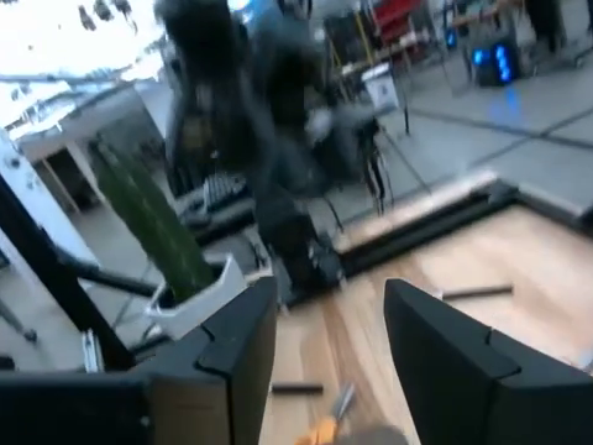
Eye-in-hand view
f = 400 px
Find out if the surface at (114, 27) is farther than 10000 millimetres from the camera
no
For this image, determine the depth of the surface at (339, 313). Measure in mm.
606 millimetres
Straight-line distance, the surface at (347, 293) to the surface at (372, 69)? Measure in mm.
4917 millimetres
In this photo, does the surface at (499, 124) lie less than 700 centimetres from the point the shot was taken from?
yes
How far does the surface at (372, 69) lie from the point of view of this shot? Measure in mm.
5035 millimetres
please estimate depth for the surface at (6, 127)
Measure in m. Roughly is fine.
4.41 metres
